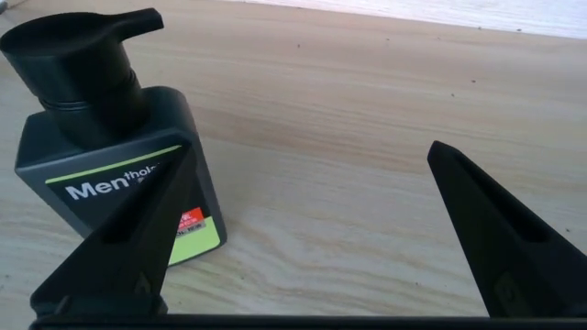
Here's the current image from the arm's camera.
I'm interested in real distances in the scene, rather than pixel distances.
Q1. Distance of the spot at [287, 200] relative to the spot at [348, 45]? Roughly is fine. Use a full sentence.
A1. Measured point to point, the spot at [348, 45] and the spot at [287, 200] are 22 cm apart.

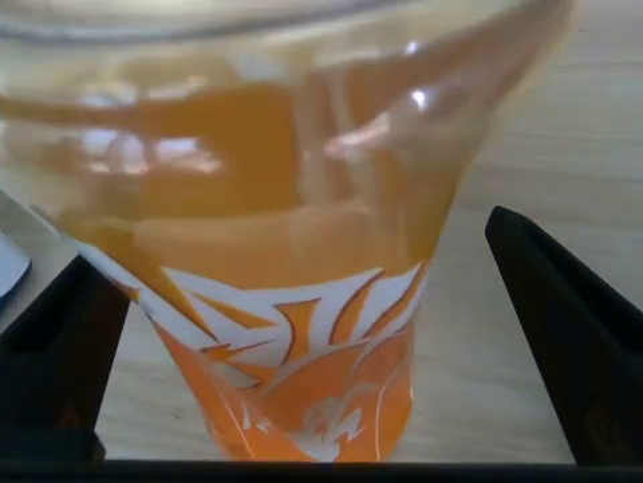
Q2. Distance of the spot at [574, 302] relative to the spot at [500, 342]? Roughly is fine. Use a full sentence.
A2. Measured point to point, the spot at [500, 342] and the spot at [574, 302] are 9 cm apart.

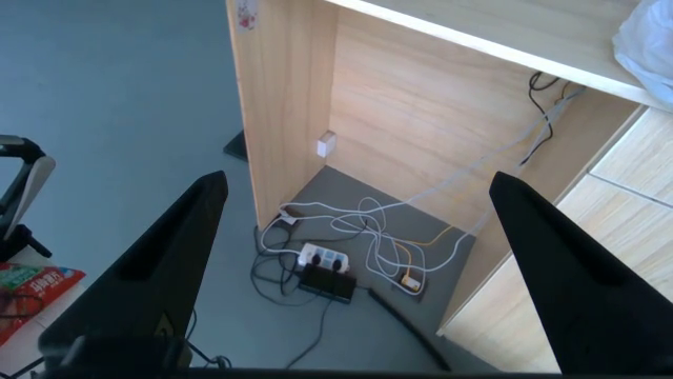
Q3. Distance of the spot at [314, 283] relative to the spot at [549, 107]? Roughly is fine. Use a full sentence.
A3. Measured point to point, the spot at [549, 107] and the spot at [314, 283] are 90 cm apart.

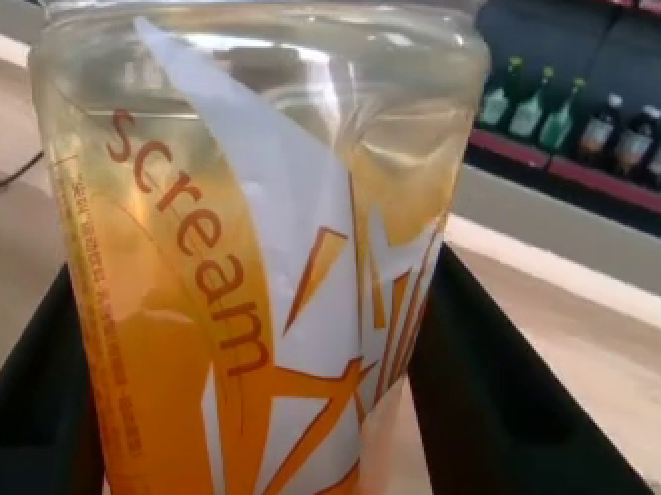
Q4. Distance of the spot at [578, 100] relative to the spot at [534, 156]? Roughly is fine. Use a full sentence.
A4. Measured point to point, the spot at [534, 156] and the spot at [578, 100] are 18 cm apart.

